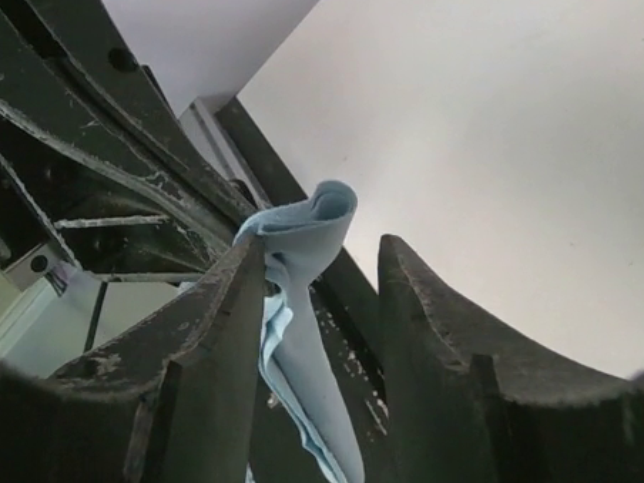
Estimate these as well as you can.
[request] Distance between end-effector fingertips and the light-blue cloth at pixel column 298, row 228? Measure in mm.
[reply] Around 7mm, I'd say.
